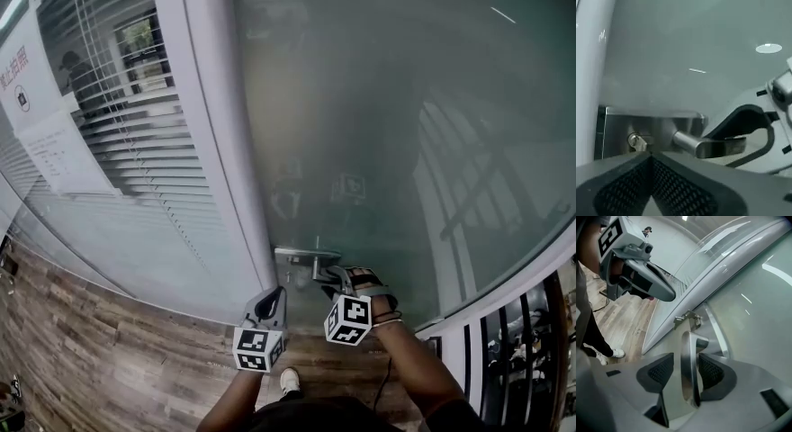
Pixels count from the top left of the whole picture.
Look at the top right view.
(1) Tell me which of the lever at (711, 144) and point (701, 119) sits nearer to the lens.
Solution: The lever at (711, 144)
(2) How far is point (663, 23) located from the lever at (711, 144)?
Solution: 19.3 centimeters
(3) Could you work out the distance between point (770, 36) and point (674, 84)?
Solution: 37.6 centimeters
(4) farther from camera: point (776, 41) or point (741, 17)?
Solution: Point (776, 41)
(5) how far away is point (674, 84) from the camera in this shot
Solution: 23.5 centimeters
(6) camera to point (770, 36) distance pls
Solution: 41.1 centimeters
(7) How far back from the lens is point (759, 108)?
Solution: 19.6 centimeters
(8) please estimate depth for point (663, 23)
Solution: 21.1 centimeters
